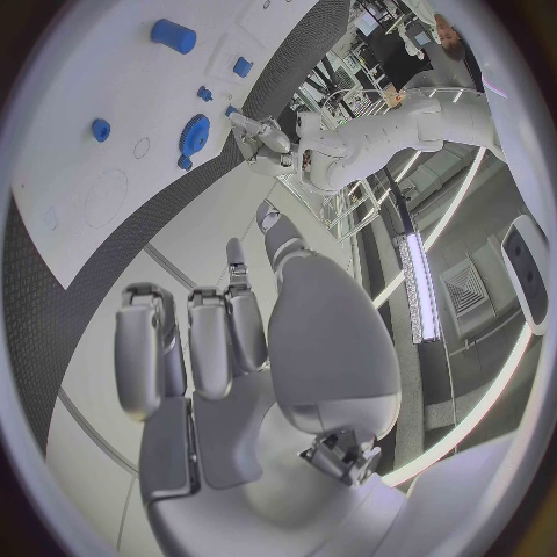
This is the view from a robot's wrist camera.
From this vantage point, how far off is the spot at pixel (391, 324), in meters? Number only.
2.029
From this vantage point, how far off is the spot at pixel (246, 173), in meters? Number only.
1.242
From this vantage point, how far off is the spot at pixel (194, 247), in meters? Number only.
1.010
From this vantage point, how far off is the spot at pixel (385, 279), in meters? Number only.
2.297
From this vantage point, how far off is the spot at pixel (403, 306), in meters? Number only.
1.892
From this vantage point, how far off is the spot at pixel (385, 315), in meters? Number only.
2.147
